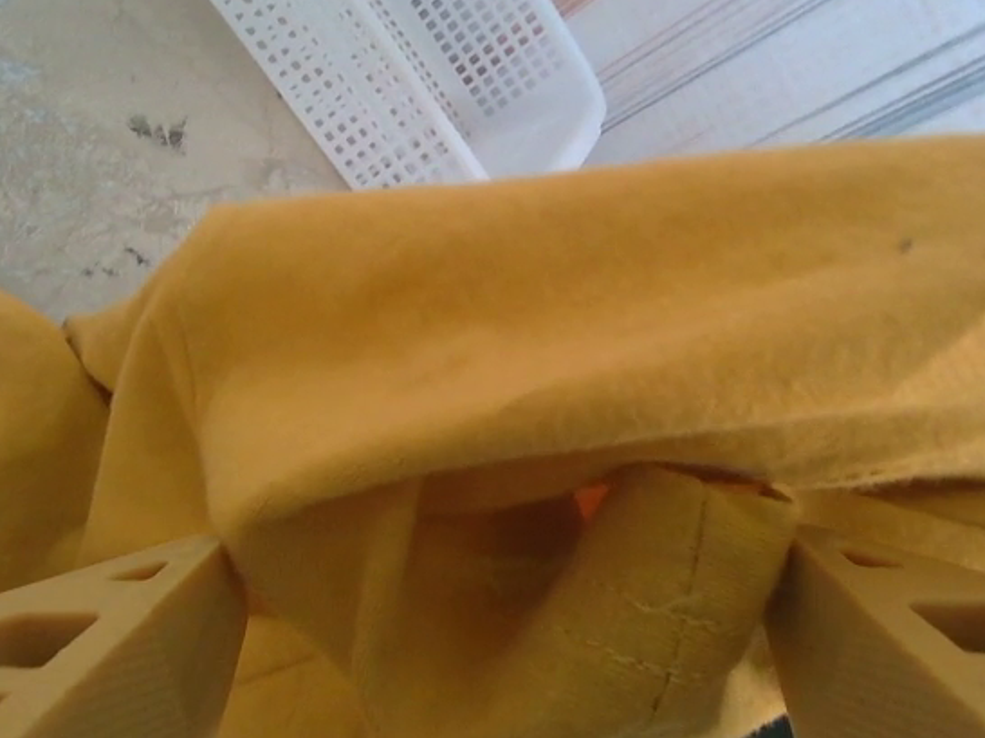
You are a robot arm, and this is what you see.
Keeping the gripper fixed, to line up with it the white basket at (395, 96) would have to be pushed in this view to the right.
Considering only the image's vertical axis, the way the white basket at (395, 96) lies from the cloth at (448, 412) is up.
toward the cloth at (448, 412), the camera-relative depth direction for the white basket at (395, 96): closer
